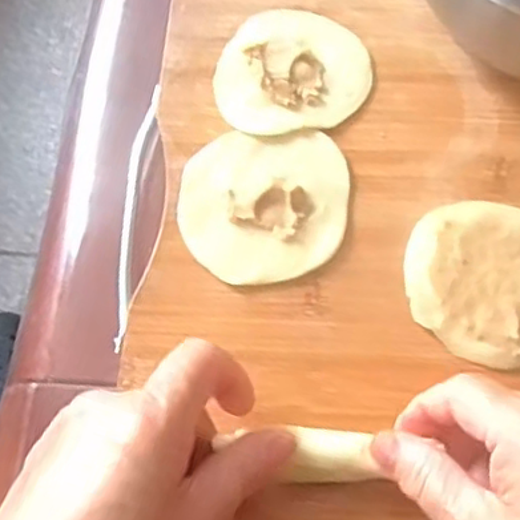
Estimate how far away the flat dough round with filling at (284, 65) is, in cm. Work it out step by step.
Edge pixels: (213, 75), (374, 75)
Actual size: about 8.1 cm
Size in the image = 374 - 213 = 161 px
Focal length: about 770 px
Depth = focal length * actual size / size in the image = 770 * 8.1 / 161 = 38.7 cm
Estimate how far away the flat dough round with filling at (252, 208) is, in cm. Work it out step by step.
Edge pixels: (176, 208), (349, 208)
Actual size: about 8.1 cm
Size in the image = 349 - 176 = 173 px
Depth = focal length * actual size / size in the image = 770 * 8.1 / 173 = 36.1 cm
